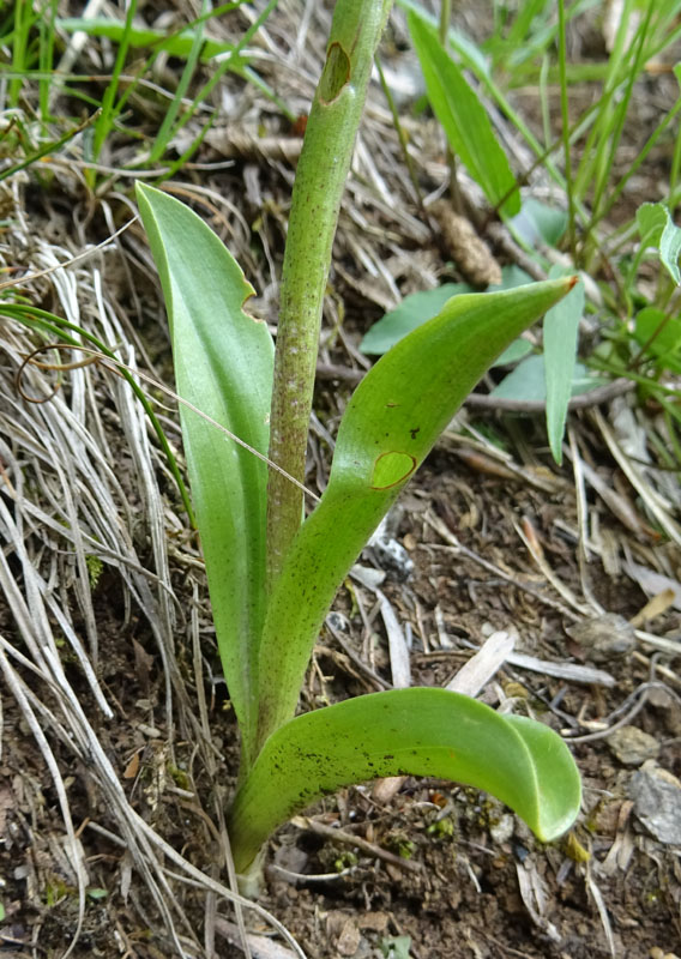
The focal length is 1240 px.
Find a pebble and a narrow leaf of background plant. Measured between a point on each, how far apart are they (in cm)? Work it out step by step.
Pebble: pixel (604, 637), depth ≈ 22.7 cm
Narrow leaf of background plant: pixel (464, 119), depth ≈ 24.7 cm
Offset in the image plane ≈ 10.3 cm
Depth offset = 24.7 − 22.7 = 2.0 cm
Straight-line distance = √(offset in the image plane² + depth offset²) = √(10.3² + 2.0²) = 10.5 cm
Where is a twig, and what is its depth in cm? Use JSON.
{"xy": [356, 843], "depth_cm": 19.6}
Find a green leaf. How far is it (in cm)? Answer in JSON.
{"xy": [237, 406], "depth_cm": 18.6}
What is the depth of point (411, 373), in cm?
15.1
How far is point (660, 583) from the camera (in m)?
0.24
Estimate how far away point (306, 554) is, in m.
0.17
